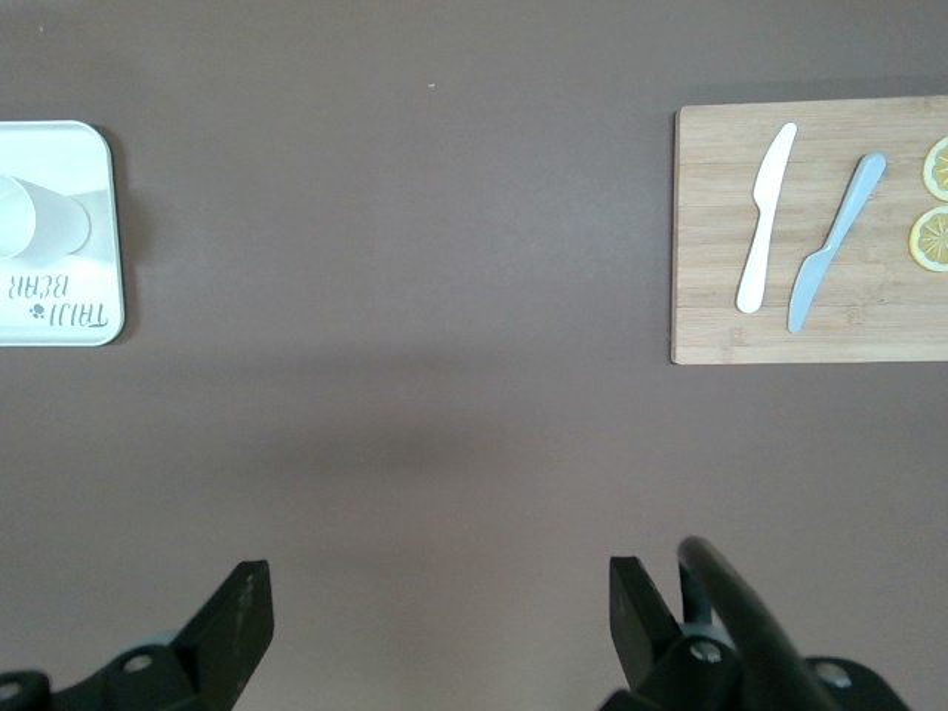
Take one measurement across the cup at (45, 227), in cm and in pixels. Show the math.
Actual span ≈ 6.6 cm
Edges: (45, 188), (45, 256)
Apparent span = 256 - 188 = 68 px
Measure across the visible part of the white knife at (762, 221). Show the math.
Actual span ≈ 16.6 cm
Edges: (744, 311), (781, 130)
Apparent span = sqrt((781 - 744)^2 + (311 - 130)^2) = 185 px
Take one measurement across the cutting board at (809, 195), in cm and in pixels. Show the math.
Actual span ≈ 23.8 cm
Edges: (809, 101), (809, 362)
Apparent span = 362 - 101 = 261 px
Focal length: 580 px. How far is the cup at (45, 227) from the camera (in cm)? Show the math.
Distance = focal length * actual span / apparent span = 580 * 6.6 / 68 = 56.3 cm
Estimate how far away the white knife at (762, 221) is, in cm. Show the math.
Distance = focal length * actual span / apparent span = 580 * 16.6 / 185 = 52.0 cm
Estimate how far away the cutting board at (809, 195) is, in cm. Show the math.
Distance = focal length * actual span / apparent span = 580 * 23.8 / 261 = 52.9 cm
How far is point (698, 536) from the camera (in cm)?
58.2
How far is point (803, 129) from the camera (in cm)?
51.4
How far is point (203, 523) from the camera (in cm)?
61.0
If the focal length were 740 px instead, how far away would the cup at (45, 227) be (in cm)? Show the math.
Distance = focal length * actual span / apparent span = 740 * 6.6 / 68 = 71.8 cm
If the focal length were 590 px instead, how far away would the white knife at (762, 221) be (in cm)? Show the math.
Distance = focal length * actual span / apparent span = 590 * 16.6 / 185 = 52.9 cm
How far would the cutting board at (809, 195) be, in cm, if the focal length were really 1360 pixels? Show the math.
Distance = focal length * actual span / apparent span = 1360 * 23.8 / 261 = 124.0 cm
